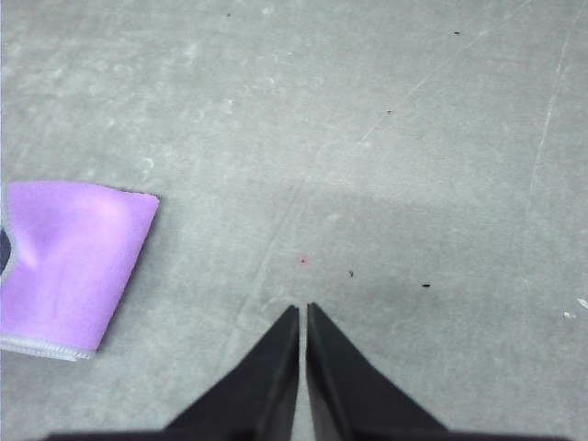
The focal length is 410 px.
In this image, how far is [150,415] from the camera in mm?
276

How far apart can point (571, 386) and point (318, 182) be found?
8.66 inches

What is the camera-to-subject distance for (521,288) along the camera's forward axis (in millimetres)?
289

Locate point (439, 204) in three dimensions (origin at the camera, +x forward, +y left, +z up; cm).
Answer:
(32.1, -10.6, 1.2)

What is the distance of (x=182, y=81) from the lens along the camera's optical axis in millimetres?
396

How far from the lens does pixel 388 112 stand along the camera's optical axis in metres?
0.361

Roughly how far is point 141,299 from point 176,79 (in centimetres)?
21.2

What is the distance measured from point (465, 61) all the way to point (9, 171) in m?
0.419

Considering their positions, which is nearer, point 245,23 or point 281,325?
point 281,325

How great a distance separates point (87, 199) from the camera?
0.317 m

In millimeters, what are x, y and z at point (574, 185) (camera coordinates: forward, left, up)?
(317, -207, 26)

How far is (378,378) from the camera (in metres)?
0.082

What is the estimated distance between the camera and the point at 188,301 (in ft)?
1.004

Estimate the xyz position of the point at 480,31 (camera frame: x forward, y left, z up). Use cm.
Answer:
(38.9, -16.6, 17.5)

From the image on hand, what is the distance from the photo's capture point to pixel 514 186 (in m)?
0.321

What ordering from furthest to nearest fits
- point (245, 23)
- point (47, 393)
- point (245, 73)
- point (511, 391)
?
point (245, 23)
point (245, 73)
point (47, 393)
point (511, 391)

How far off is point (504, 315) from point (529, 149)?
0.454ft

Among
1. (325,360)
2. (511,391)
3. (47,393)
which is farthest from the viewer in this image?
(47,393)

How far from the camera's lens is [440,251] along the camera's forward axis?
30.5 centimetres

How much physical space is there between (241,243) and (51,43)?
31.6 centimetres

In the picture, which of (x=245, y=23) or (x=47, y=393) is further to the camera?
(x=245, y=23)

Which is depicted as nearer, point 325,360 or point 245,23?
point 325,360

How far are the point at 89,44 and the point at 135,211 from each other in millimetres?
228
